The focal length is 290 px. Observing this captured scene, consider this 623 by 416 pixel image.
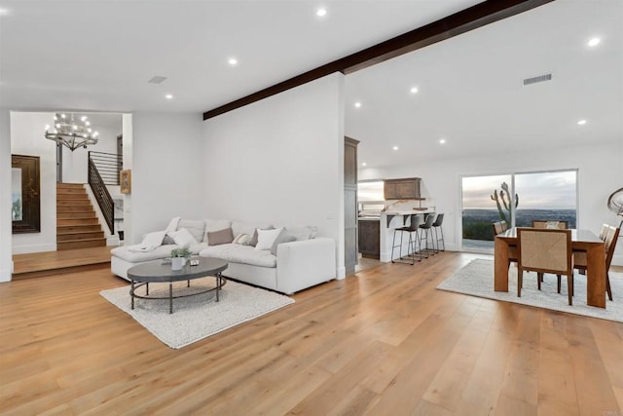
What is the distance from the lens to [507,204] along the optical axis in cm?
742

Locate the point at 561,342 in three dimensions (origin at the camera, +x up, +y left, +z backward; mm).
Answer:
(-1166, -2166, -2541)

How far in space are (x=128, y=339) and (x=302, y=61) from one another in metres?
4.10

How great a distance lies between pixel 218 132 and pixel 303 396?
5954 mm

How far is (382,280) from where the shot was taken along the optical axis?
15.3 ft

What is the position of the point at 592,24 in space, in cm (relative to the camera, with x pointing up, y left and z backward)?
(208, -319, -333)

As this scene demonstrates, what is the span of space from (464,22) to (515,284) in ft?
11.9

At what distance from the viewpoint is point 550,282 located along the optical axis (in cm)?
449

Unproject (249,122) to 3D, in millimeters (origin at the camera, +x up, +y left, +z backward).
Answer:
(1732, 1250, -5922)

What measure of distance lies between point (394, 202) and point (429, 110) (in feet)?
11.9

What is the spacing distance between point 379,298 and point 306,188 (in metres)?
2.14

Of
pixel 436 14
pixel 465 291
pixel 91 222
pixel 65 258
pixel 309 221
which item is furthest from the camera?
pixel 91 222

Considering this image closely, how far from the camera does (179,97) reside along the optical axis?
5633 mm

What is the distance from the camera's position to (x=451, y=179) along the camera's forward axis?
26.4 ft

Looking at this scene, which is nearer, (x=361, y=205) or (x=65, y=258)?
(x=65, y=258)

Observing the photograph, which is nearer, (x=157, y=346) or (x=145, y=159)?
(x=157, y=346)

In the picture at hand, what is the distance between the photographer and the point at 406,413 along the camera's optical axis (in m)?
1.67

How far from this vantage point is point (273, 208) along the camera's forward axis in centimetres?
548

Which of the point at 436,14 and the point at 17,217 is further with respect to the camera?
the point at 17,217

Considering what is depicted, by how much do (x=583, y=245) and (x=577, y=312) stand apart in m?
0.79

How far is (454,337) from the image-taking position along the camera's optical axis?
263 centimetres

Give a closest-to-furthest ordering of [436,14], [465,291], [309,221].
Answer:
[436,14], [465,291], [309,221]

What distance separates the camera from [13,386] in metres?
1.97
